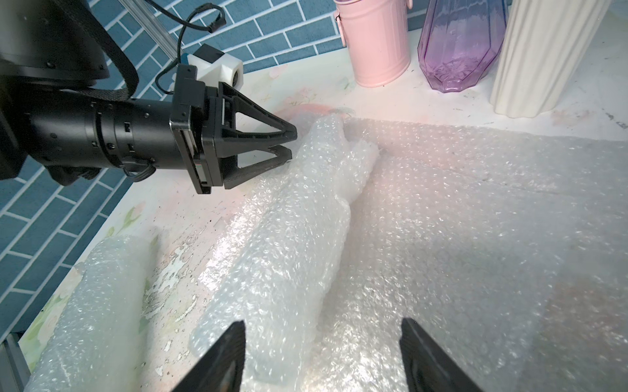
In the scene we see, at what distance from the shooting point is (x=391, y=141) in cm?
29.4

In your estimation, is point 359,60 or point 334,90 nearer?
point 359,60

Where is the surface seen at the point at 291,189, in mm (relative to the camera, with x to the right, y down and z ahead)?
(-23, -12, 208)

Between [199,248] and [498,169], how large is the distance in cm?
40.3

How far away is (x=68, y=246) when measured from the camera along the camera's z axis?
52.2 centimetres

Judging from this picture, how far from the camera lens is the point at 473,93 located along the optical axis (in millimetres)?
280

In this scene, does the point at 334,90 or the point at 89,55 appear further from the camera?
the point at 334,90

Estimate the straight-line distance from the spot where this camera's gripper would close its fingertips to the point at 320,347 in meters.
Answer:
0.136

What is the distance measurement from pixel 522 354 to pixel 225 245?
1.082ft

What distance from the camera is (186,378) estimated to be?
0.213ft

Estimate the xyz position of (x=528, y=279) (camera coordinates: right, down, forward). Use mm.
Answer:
(167, 56, 174)

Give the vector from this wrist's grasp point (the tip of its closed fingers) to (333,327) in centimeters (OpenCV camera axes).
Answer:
(1.5, 6.1, 11.7)

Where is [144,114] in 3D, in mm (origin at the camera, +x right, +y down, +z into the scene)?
(-142, -68, 182)

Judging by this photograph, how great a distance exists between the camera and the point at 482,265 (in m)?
0.190

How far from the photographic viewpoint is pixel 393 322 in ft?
0.638

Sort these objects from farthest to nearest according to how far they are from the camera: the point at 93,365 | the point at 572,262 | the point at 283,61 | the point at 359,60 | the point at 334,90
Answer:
the point at 283,61
the point at 334,90
the point at 359,60
the point at 93,365
the point at 572,262

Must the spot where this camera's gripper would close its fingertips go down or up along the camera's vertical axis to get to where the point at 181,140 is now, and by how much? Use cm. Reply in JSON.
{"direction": "up", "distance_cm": 9.8}

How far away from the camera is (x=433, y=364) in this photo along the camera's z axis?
68mm

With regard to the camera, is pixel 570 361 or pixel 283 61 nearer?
pixel 570 361

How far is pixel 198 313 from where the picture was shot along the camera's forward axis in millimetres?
288

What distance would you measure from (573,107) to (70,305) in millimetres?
619

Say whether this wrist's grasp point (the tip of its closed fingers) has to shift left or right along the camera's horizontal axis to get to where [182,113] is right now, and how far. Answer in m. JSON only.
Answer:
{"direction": "left", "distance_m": 0.106}

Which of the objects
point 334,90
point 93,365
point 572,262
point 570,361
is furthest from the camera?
point 334,90

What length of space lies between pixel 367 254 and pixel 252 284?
0.122 m

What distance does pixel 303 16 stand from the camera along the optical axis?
1.548 ft

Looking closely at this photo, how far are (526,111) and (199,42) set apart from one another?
752mm

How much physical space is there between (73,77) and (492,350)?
1.173 feet
